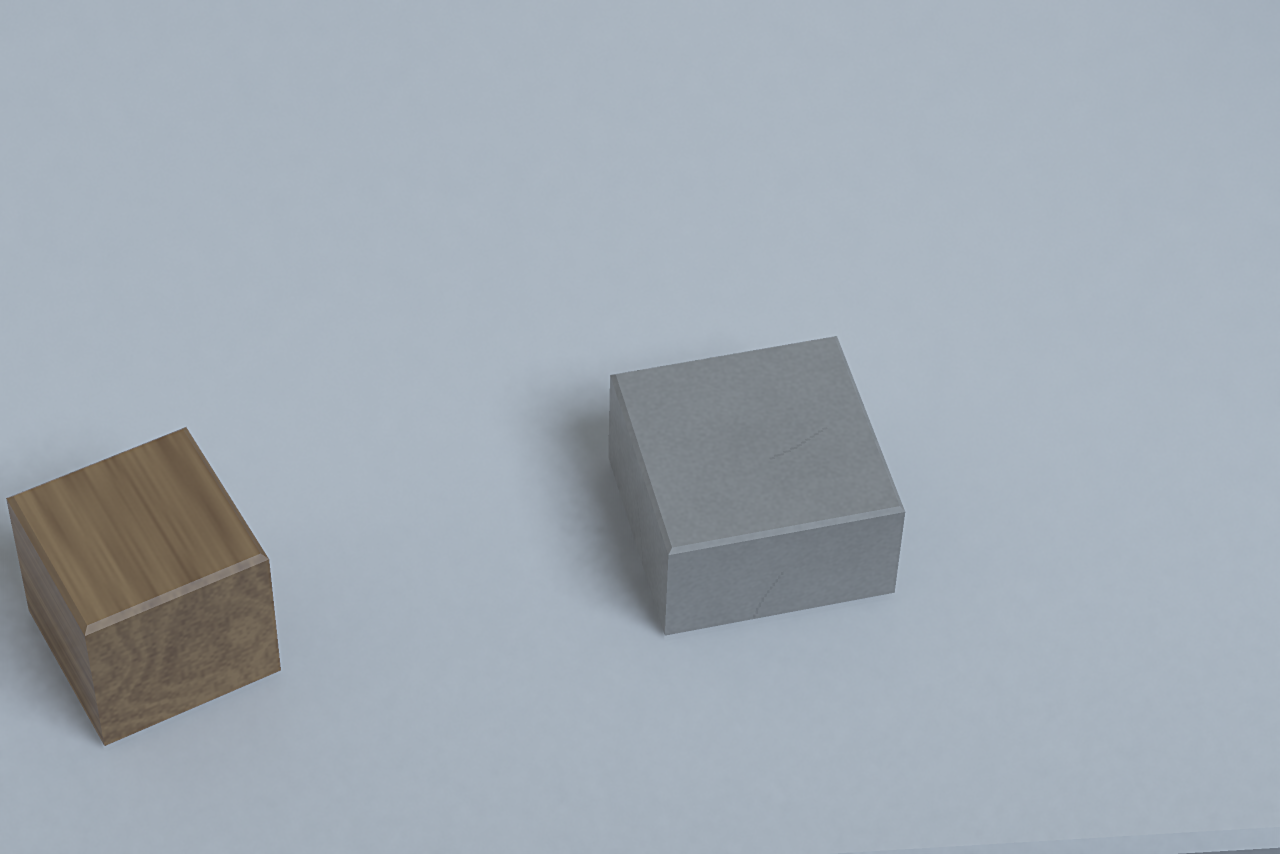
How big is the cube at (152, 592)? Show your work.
True size: about 3.6 cm
Edge pixels: (96, 462), (200, 704)
Size in pixels = sqrt((200 - 96)^2 + (704 - 462)^2) = 263 px
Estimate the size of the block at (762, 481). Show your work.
True size: about 3.9 cm
Edge pixels: (624, 507), (884, 459)
Size in pixels = sqrt((884 - 624)^2 + (507 - 459)^2) = 264 px
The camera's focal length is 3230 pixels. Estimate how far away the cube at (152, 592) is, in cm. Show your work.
Distance = focal length * true size / size in pixels = 3230 * 3.6 / 263 = 44.2 cm
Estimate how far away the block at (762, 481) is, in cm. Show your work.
Distance = focal length * true size / size in pixels = 3230 * 3.9 / 264 = 47.7 cm
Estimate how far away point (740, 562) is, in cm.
44.2
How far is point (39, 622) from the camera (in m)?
0.446
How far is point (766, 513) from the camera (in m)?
0.441
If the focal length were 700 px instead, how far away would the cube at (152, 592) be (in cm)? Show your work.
Distance = focal length * true size / size in pixels = 700 * 3.6 / 263 = 9.6 cm
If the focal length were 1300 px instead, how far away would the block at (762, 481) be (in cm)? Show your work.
Distance = focal length * true size / size in pixels = 1300 * 3.9 / 264 = 19.2 cm
